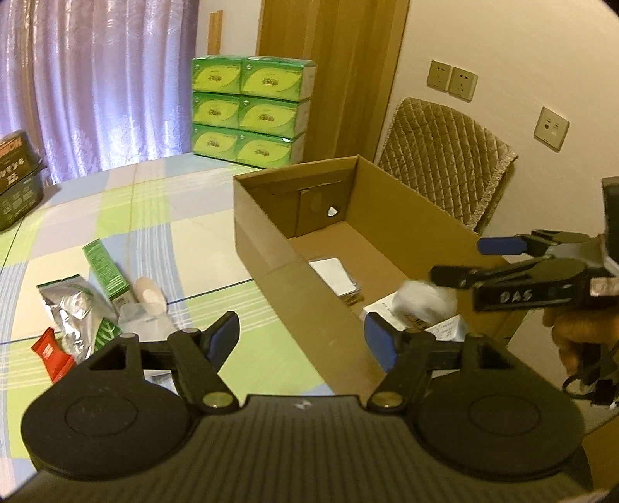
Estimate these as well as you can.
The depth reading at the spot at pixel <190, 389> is 6.2 cm.
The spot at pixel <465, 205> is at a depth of 67.9 cm.
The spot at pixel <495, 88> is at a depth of 55.7 cm.
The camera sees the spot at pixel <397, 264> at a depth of 43.7 cm.
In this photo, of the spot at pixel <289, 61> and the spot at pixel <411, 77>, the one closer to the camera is the spot at pixel <289, 61>.
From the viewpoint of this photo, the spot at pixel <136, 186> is 52.9 cm away.
